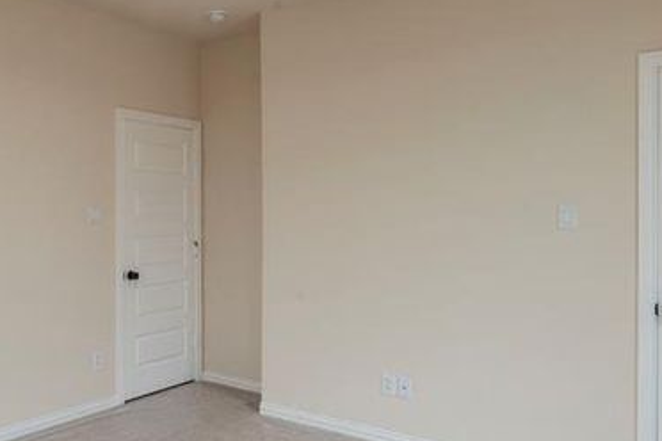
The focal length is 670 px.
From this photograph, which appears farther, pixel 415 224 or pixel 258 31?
pixel 258 31

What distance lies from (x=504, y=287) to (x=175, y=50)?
9.15 ft

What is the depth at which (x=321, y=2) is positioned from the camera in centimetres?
421

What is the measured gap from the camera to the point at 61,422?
3.88 metres

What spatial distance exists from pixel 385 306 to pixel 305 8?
1885 millimetres

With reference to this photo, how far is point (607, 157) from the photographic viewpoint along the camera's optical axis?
3560 millimetres

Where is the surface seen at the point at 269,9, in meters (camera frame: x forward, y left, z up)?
(4.34, 0.43, 1.36)

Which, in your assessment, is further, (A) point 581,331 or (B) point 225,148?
(B) point 225,148

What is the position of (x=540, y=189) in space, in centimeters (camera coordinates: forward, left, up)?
(370, -96, 16)

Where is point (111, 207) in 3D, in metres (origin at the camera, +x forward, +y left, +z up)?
(4.30, 1.48, 0.09)

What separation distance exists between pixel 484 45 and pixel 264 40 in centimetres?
137

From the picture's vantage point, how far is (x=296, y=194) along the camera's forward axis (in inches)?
170

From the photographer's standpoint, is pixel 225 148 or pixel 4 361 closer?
pixel 4 361

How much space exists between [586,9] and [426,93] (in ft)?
2.68

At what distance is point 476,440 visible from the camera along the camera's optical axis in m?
3.85

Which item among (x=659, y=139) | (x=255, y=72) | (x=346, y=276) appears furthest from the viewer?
(x=255, y=72)

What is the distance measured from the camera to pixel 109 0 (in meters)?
3.98

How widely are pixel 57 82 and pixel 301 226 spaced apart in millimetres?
1774

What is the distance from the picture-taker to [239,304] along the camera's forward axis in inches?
198

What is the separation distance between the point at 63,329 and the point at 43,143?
1.18 meters

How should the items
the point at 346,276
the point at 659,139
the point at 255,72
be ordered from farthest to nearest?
the point at 255,72 → the point at 346,276 → the point at 659,139

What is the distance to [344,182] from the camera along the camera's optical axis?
417 centimetres

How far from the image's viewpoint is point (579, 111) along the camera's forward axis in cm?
362
